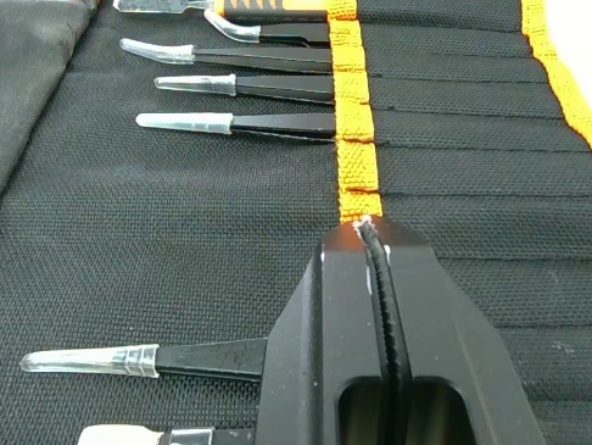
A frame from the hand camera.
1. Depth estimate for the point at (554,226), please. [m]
0.11
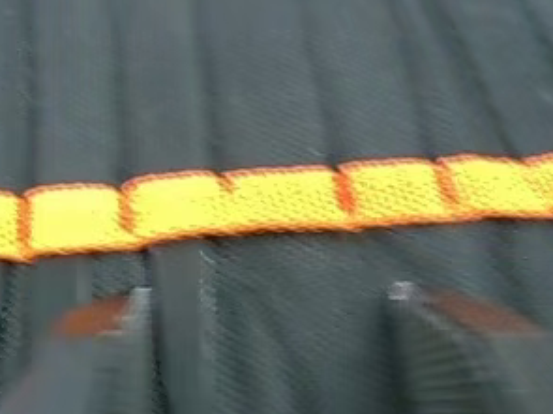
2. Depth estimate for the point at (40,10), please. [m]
0.13
